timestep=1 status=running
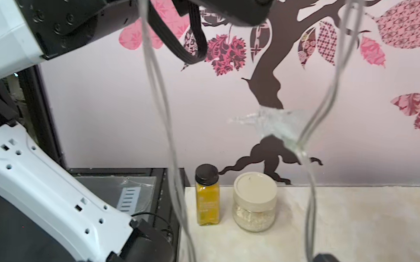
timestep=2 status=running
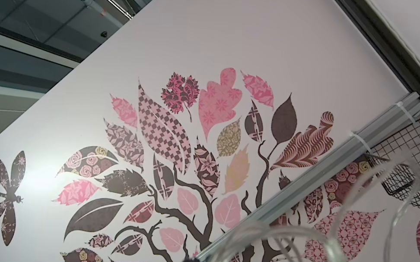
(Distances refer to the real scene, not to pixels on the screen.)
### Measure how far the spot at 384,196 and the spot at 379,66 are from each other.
0.239 m.

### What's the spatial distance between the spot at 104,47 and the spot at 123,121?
0.169 m.

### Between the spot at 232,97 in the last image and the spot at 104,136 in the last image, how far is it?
0.304 m.

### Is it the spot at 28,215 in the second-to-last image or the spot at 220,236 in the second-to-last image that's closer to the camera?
The spot at 28,215 in the second-to-last image.

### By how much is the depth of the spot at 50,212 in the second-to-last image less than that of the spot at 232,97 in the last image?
0.308 m.

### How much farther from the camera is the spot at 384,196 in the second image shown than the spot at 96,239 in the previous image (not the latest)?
0.259 m.

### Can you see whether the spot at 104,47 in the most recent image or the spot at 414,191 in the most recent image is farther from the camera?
The spot at 104,47 in the most recent image.

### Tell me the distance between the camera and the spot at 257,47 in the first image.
0.565 m.

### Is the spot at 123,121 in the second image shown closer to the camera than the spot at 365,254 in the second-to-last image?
No.

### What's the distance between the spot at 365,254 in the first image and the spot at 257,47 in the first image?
0.398 m.

